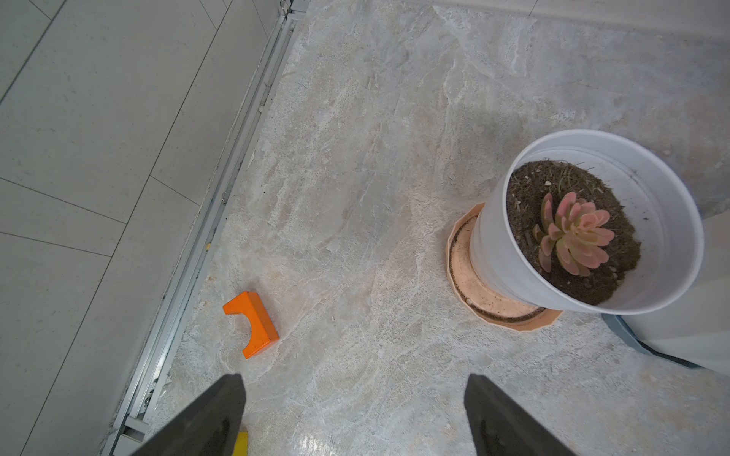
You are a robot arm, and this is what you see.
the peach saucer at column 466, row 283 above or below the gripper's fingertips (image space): Above.
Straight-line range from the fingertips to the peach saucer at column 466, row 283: 0.232 meters.
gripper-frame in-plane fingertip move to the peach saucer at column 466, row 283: Right 0.127 meters / down 0.085 meters.
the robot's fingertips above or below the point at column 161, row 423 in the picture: Above.
